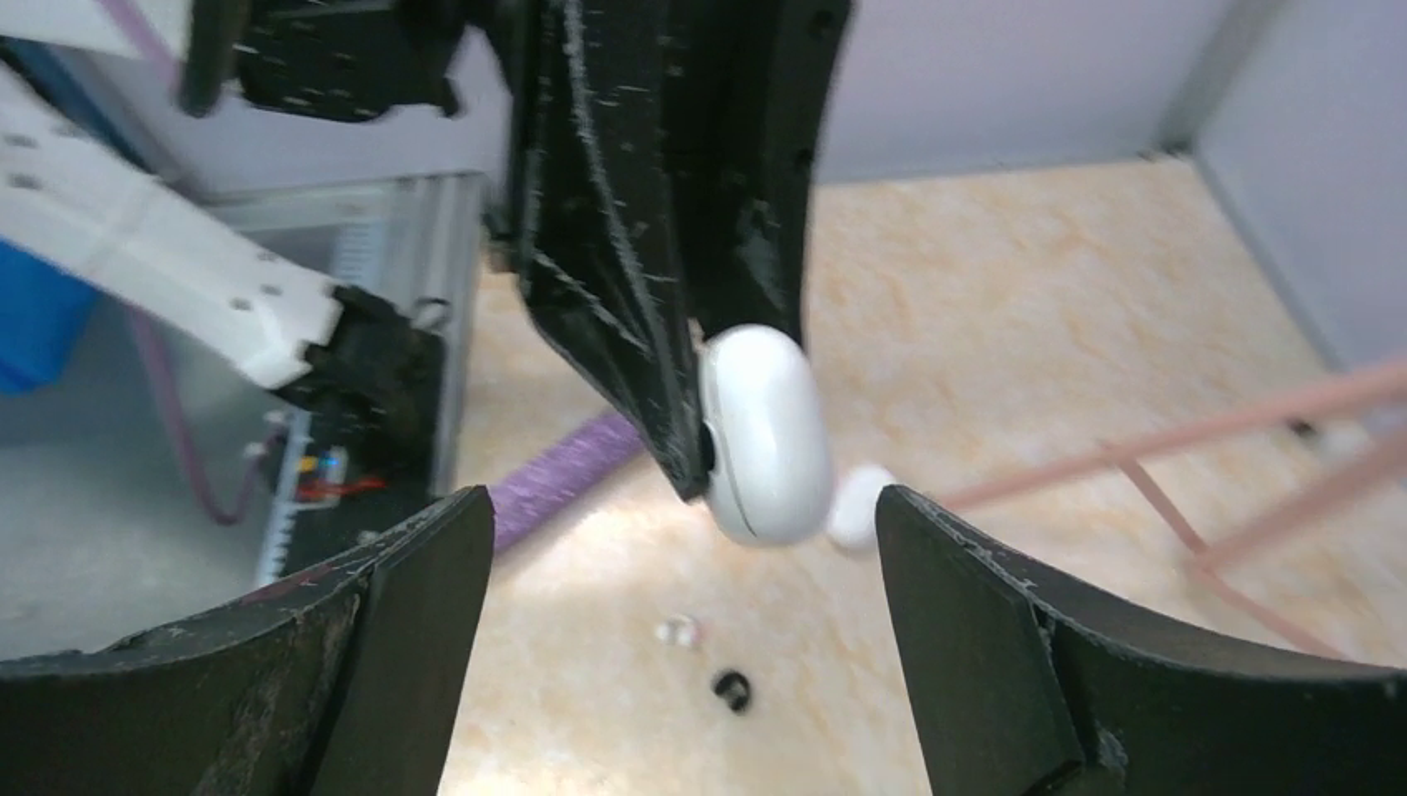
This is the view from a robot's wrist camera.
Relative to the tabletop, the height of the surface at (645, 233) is 37 cm.
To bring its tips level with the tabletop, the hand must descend 36 cm.
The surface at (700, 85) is 38 cm above the tabletop.
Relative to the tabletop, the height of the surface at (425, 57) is 36 cm.
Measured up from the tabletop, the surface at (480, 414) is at 0 cm.
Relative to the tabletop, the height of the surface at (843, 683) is 0 cm.
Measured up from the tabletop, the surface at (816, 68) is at 39 cm.
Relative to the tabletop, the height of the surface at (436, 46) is 36 cm.
